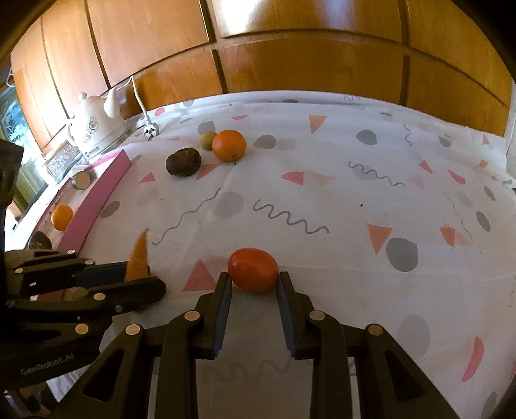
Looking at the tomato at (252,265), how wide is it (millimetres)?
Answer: 30 mm
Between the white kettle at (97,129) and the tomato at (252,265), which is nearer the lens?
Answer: The tomato
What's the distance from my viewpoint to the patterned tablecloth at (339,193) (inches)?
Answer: 7 in
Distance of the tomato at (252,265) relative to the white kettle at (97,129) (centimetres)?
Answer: 50 cm
